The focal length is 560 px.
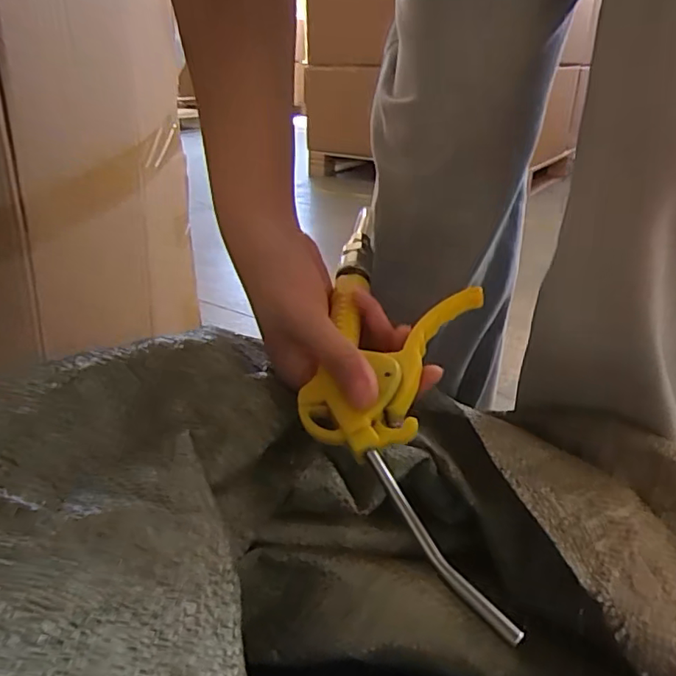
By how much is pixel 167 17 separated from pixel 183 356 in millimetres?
503

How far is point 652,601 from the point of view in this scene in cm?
28.9

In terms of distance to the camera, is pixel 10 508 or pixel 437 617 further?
pixel 437 617

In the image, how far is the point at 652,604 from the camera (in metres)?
0.288

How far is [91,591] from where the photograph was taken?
0.138m

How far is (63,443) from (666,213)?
0.905 ft

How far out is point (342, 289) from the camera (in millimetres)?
333

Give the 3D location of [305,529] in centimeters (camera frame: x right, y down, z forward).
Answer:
(-1.8, 10.5, 30.9)

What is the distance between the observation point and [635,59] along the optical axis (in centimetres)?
27.8

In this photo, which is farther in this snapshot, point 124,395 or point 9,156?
point 9,156

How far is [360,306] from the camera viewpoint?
32.1 centimetres

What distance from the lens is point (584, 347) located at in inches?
13.11

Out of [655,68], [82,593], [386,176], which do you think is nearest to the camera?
[82,593]

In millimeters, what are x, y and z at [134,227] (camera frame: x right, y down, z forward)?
(-212, -115, 586)

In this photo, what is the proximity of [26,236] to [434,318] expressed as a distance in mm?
351

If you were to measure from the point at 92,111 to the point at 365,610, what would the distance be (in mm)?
461

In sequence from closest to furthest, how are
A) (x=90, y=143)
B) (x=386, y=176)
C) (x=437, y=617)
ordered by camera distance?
(x=437, y=617) → (x=386, y=176) → (x=90, y=143)

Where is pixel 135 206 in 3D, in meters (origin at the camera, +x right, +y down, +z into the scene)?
(-0.209, -0.136, 0.581)

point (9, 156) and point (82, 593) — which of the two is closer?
point (82, 593)

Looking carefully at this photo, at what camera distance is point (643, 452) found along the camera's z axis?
0.326 m

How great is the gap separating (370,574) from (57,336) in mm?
369

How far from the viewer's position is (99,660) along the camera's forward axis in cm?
12.3

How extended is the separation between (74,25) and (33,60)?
0.186ft
